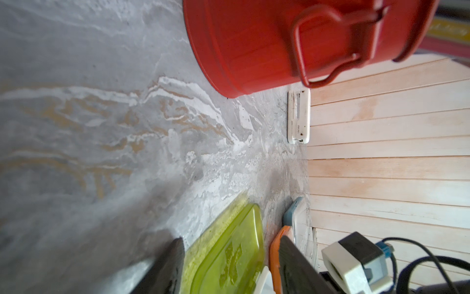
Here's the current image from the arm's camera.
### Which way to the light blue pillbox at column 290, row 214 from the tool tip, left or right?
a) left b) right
b)

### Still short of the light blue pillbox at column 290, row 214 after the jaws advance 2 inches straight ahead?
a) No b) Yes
b)

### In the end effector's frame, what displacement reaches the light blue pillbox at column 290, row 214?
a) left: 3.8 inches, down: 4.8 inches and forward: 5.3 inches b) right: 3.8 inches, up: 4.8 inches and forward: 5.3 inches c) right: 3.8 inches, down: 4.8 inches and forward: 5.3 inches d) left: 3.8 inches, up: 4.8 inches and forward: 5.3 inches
c)

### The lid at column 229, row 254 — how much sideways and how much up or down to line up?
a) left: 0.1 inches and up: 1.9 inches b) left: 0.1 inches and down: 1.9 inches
b)

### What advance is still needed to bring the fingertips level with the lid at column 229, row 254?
1.0 inches

